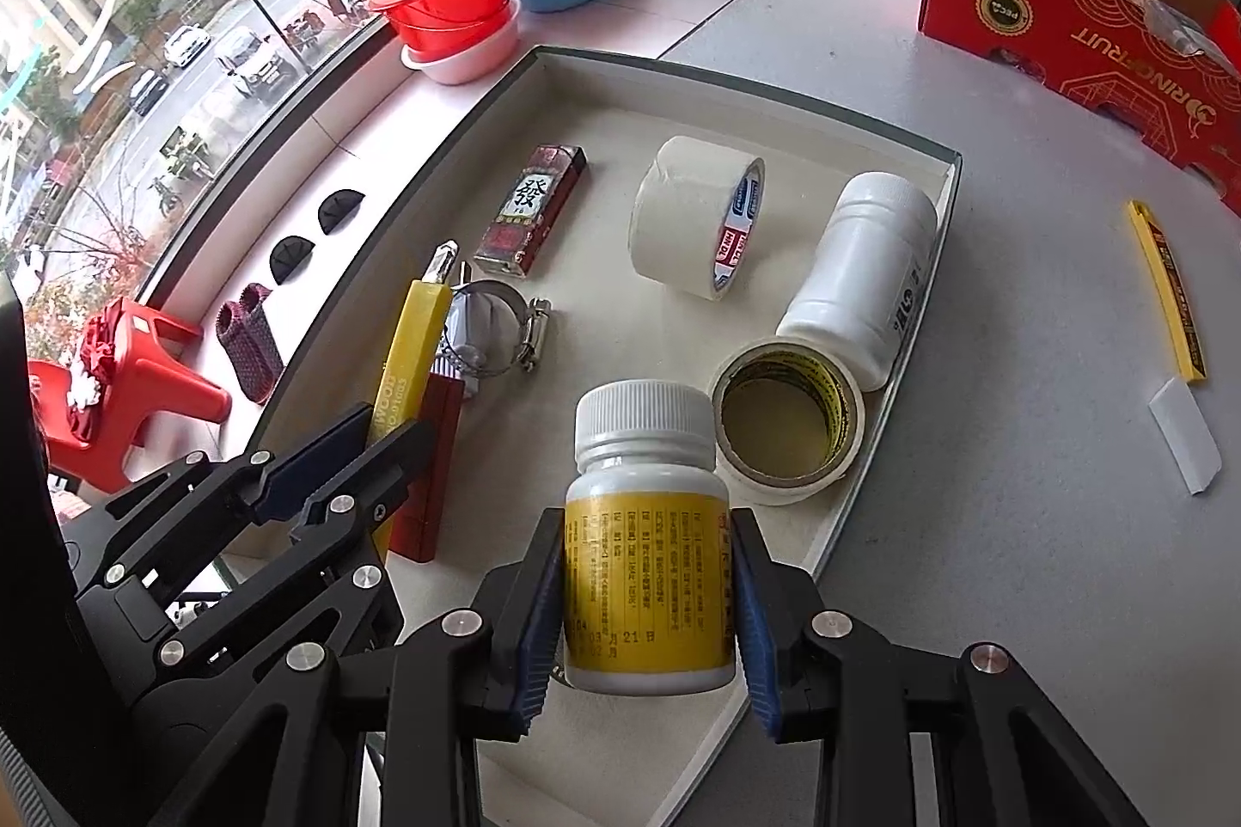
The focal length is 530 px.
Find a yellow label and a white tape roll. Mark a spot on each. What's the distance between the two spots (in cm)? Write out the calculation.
Yellow label: pixel (648, 531), depth ≈ 9.3 cm
White tape roll: pixel (699, 226), depth ≈ 15.1 cm
Offset in the image plane ≈ 7.5 cm
Depth offset = 15.1 - 9.3 = 5.8 cm
Total distance = √(offset in the image plane² + depth offset²) = √(7.5² + 5.8²) = 9.5 cm
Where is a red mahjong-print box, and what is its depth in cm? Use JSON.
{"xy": [534, 209], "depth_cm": 20.9}
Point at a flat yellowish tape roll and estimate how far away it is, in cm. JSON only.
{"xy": [787, 432], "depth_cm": 17.5}
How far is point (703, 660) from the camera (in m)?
0.087
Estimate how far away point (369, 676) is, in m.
0.067
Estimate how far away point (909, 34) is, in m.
0.241
